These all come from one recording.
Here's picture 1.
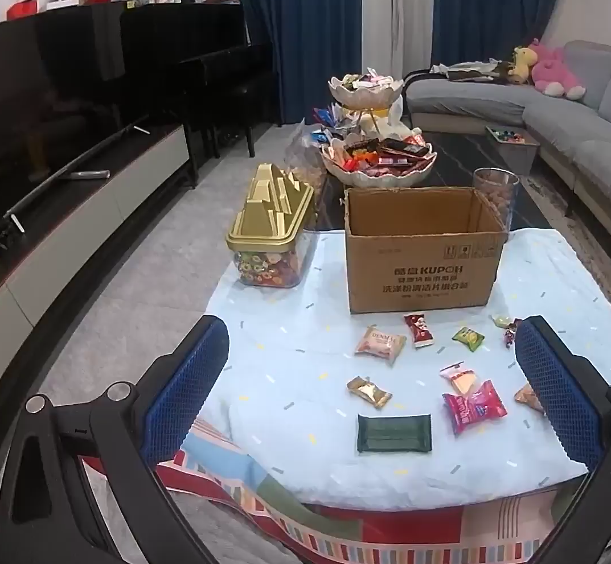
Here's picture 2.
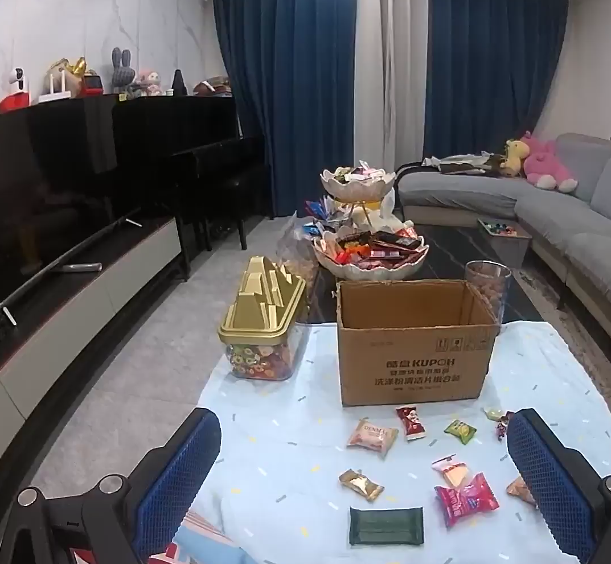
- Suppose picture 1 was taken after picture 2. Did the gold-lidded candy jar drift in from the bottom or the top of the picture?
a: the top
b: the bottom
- b: the bottom
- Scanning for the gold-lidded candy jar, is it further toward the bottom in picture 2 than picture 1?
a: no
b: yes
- b: yes
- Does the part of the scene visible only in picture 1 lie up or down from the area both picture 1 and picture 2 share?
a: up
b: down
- b: down
